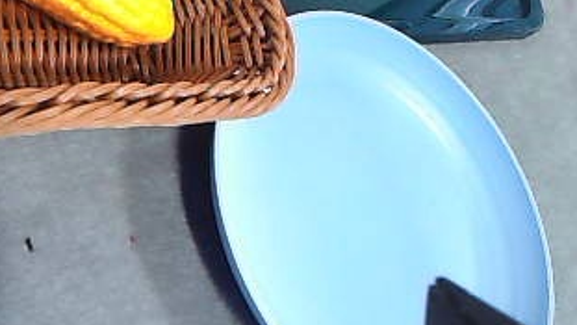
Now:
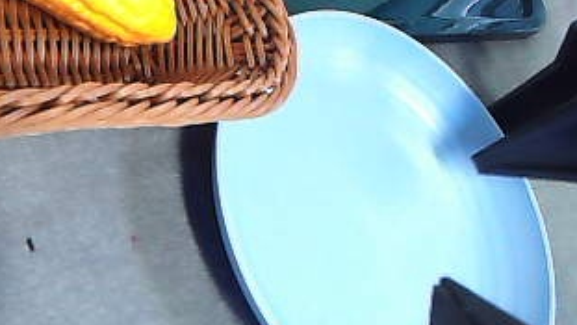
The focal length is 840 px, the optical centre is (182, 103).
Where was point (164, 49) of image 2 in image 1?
[161, 49]
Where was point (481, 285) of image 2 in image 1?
[479, 285]
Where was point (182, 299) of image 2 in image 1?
[181, 299]
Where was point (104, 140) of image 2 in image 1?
[103, 140]
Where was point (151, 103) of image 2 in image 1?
[148, 102]
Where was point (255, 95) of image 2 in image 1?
[252, 95]
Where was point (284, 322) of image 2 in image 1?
[283, 321]
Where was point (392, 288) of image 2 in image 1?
[391, 288]
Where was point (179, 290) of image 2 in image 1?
[177, 290]
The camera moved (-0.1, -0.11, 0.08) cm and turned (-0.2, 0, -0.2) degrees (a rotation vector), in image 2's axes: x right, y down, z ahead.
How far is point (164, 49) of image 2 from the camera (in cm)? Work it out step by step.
Match in image 1: (161, 49)
Lens distortion: small
With the camera's turn undone = (161, 49) rotated by (0.2, 0, 0.2) degrees = (161, 46)
Shift in x = 161 - 164 = -3 px, too small to triangulate
Depth by eye ≈ 35.7 cm
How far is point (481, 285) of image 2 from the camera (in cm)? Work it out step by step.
Match in image 1: (479, 285)
Lens distortion: small
With the camera's turn undone = (479, 285) rotated by (0.2, 0, 0.2) degrees = (478, 283)
Shift in x = 478 - 481 = -3 px, too small to triangulate
Depth by eye ≈ 42.0 cm
